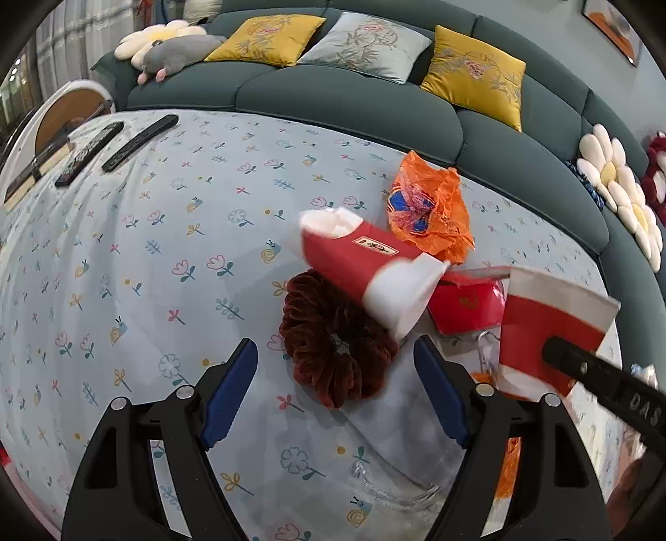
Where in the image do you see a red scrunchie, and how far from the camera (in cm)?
[333,354], 13.3 cm

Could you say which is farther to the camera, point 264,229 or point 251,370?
point 264,229

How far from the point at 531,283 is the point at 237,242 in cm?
21.5

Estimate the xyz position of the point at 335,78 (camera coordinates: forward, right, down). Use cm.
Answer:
(65.0, 0.4, -61.1)

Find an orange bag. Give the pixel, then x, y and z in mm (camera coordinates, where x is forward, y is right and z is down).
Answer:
(429, 208), at (238, 95, -61)

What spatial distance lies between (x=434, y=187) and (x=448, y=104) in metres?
0.765

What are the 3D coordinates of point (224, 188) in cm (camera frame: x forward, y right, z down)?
(22.6, -10.8, -8.0)

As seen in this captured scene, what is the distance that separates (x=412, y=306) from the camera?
0.385ft

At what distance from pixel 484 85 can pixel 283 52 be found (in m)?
0.780

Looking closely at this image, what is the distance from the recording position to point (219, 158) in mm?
254

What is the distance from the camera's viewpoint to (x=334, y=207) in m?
0.230

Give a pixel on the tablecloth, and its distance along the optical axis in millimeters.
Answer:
(125, 258), 165 millimeters

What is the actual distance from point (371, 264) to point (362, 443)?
10.4 centimetres

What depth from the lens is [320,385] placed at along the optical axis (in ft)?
0.405

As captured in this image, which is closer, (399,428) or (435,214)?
(399,428)

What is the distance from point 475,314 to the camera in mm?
184

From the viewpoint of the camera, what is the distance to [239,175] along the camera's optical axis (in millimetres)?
240

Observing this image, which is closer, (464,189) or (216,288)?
(216,288)

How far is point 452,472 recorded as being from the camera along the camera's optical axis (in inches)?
4.42

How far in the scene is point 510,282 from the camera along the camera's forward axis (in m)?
0.140

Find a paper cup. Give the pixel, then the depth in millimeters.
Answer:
(366, 266), 127 millimeters
